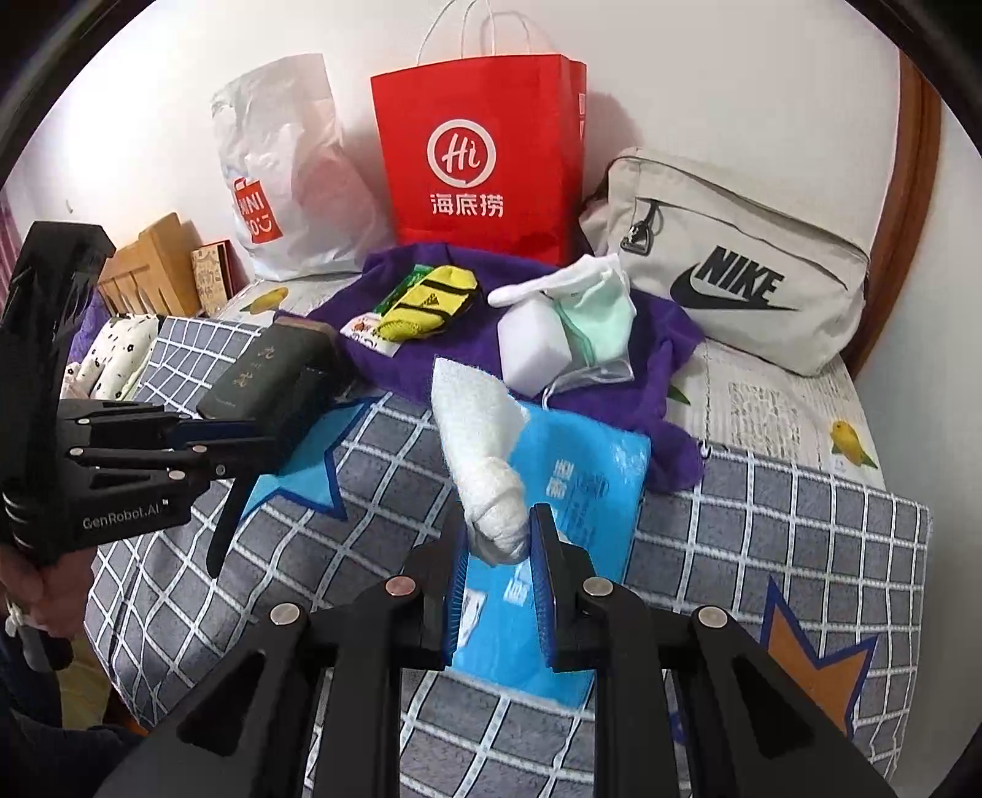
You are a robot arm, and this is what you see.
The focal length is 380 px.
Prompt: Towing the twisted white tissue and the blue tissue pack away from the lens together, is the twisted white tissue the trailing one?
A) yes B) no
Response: A

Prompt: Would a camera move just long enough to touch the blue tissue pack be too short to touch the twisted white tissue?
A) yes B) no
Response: B

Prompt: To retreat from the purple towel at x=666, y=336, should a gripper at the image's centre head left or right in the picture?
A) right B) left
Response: B

